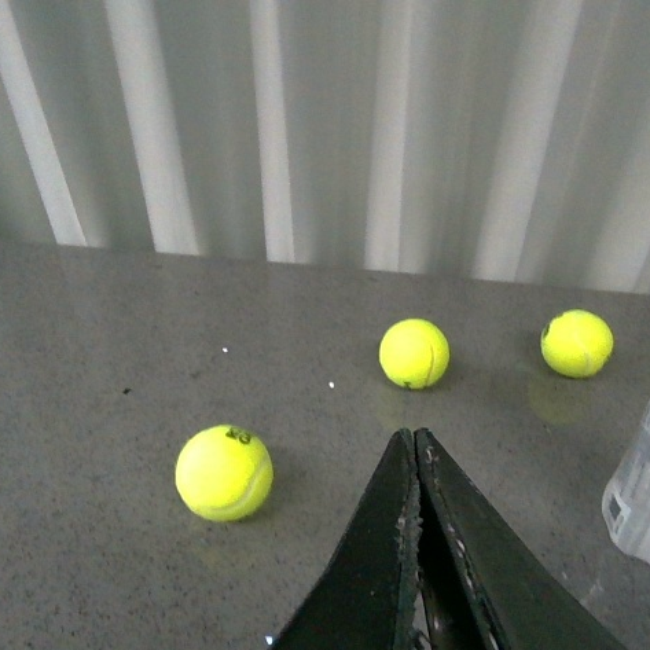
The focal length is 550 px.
1. Depth reading at the tennis ball located at (224, 466)? A rough figure will do.
371 millimeters
2. Could you tell me whether the tennis ball located at (224, 466) would fit into a gap 140 millimeters wide? Answer yes or no.
yes
